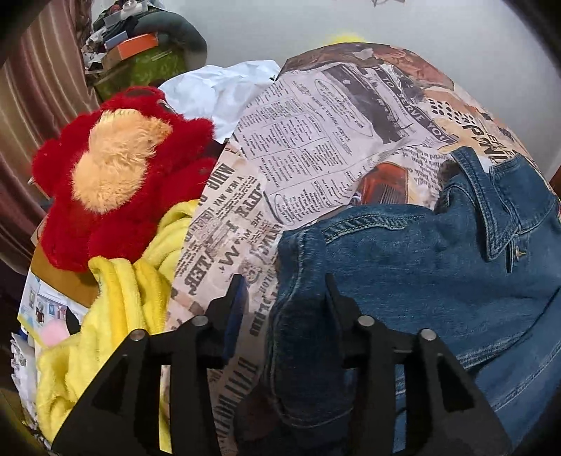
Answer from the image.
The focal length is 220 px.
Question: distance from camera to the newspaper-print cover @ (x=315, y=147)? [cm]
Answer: 22.8

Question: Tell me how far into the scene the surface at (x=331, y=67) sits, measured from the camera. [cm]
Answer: 28.6

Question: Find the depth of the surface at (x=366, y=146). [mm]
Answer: 231

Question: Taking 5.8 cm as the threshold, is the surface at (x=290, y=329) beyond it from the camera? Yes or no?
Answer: yes

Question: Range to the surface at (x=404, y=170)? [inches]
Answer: 6.9

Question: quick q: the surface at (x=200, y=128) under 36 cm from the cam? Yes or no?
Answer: yes

